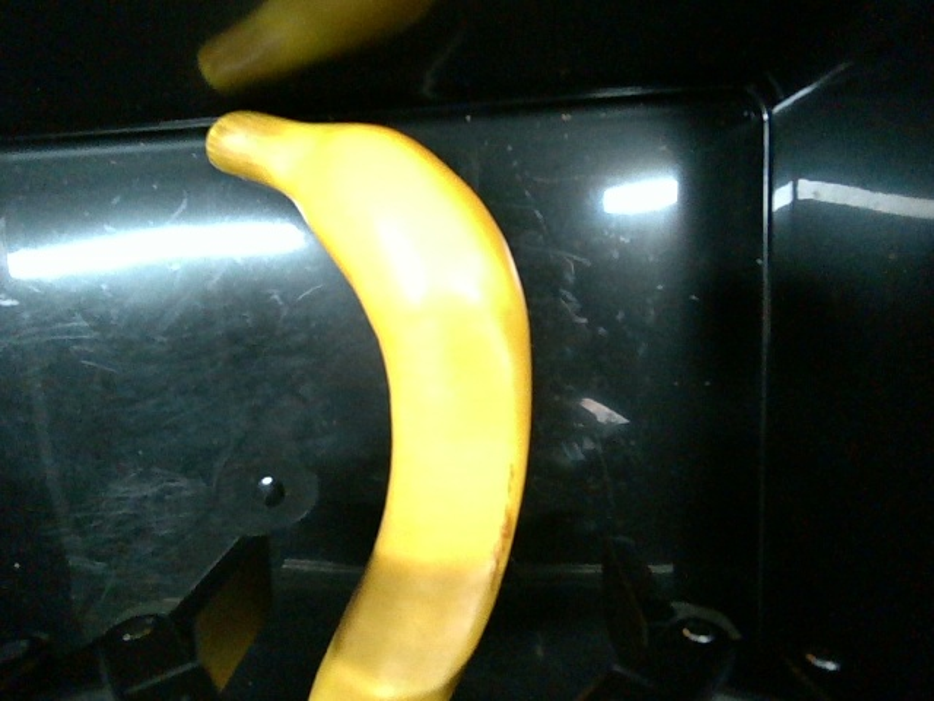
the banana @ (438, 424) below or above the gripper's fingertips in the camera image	above
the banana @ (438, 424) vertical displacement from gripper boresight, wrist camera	up 51 mm
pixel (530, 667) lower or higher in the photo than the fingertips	lower
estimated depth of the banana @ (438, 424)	126 mm
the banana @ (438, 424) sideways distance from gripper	right 3 mm
